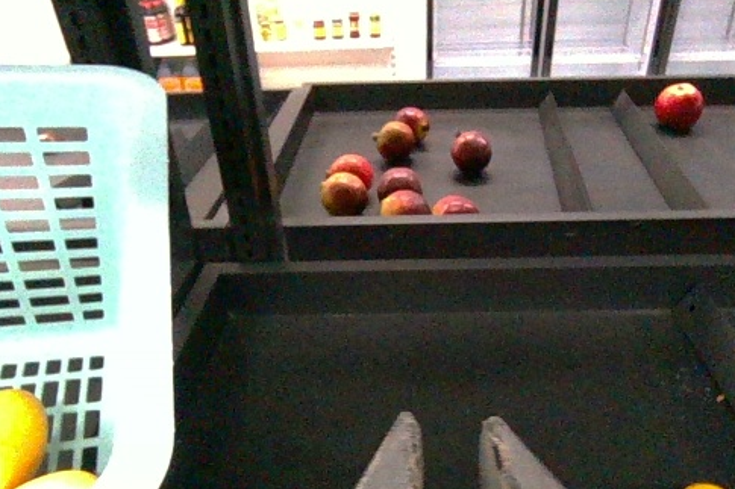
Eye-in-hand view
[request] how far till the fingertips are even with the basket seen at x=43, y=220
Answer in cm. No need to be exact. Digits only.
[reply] 26
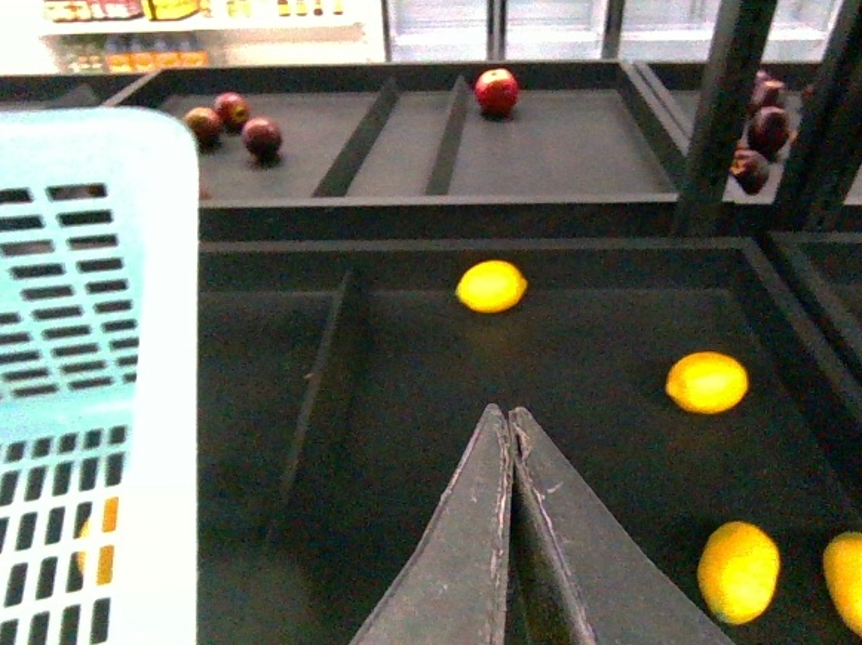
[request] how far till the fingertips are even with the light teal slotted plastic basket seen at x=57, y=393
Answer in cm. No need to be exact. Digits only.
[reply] 20
